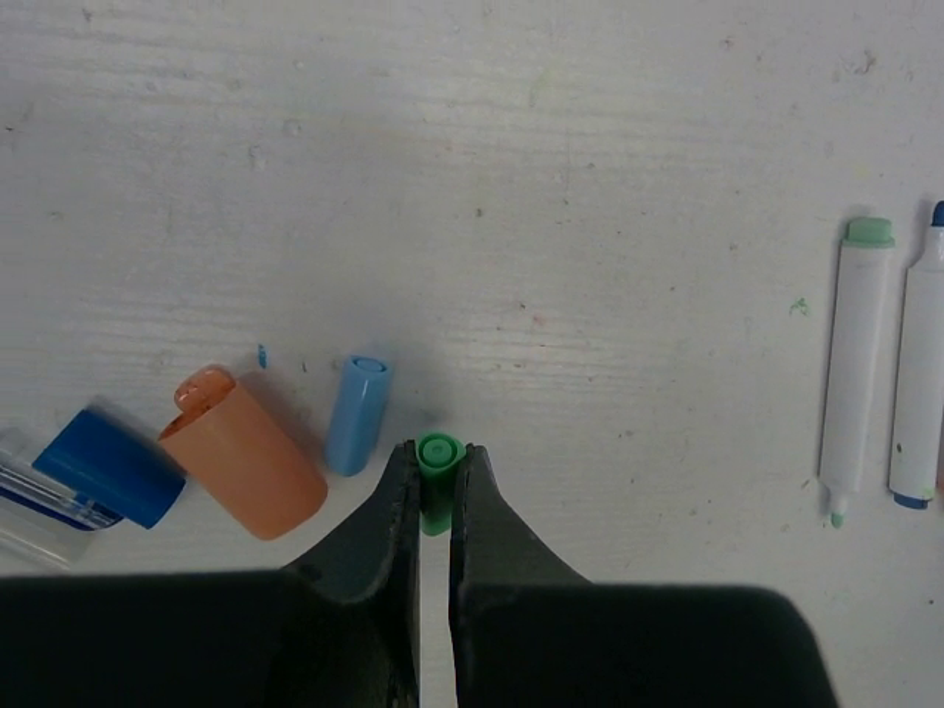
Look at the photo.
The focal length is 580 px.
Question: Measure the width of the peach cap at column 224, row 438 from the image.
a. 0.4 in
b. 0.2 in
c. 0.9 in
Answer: c

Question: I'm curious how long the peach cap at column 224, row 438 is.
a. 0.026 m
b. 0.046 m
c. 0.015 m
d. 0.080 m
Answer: b

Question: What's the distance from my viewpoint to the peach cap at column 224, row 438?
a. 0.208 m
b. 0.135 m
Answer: b

